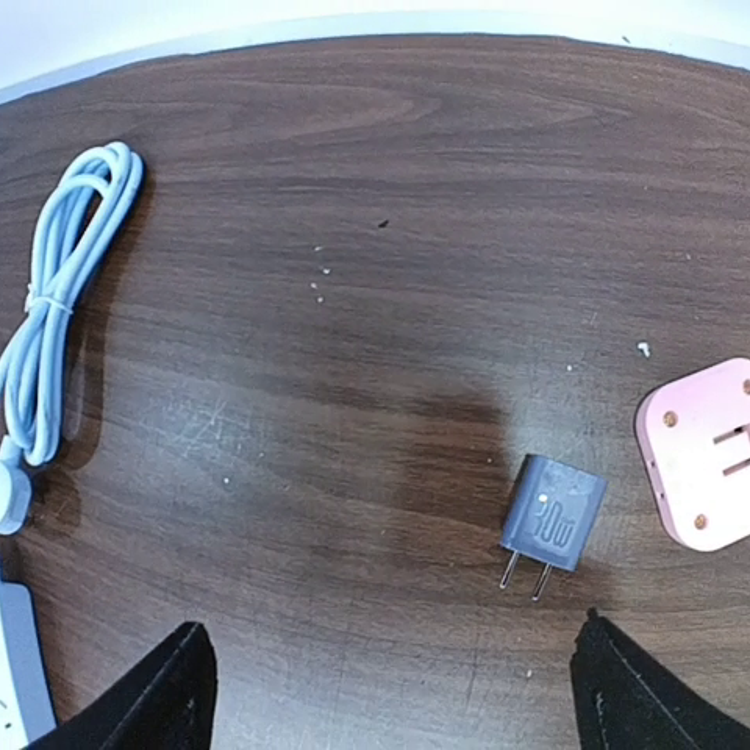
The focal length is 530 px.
### Would panning the wrist camera slightly right bring the pink plug nearer the image centre?
yes

### Is the pink plug closest to the left or right edge of the photo?
right

